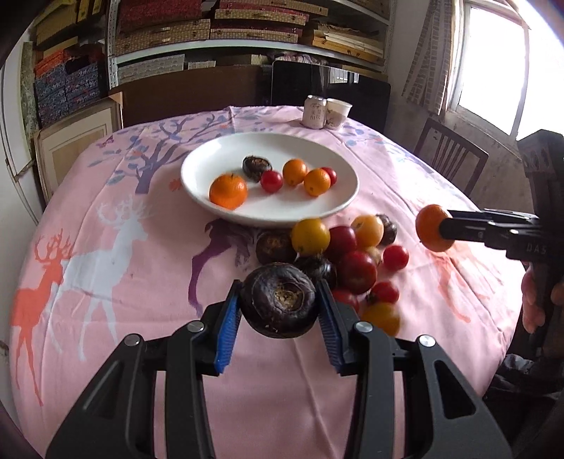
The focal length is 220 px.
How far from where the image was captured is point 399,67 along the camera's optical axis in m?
1.12

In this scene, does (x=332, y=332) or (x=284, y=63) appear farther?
(x=284, y=63)

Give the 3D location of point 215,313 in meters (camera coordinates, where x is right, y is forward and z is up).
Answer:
(-0.029, 0.091, -0.037)

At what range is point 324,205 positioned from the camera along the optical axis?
0.28 meters

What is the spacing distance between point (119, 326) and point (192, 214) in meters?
0.16

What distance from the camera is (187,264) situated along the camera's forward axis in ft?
0.67

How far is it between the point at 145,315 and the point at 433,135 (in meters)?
1.16

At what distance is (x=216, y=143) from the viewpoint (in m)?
0.34

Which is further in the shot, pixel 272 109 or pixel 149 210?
pixel 272 109

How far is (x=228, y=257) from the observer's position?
21.7 centimetres

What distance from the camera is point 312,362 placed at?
5.85 inches

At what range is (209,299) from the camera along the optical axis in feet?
0.59

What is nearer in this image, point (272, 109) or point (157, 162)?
point (157, 162)

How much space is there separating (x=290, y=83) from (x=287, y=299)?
4.289 feet

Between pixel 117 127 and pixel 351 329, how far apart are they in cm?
129.7

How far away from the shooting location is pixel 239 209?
0.26 m

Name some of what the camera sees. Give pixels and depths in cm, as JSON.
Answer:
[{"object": "dark round fruit", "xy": [279, 307], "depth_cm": 10.0}, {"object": "white plate", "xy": [212, 158], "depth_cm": 32.5}, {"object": "chair", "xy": [449, 158], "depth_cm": 72.7}]

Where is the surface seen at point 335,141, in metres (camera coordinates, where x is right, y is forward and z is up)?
(0.142, 0.494, 0.227)
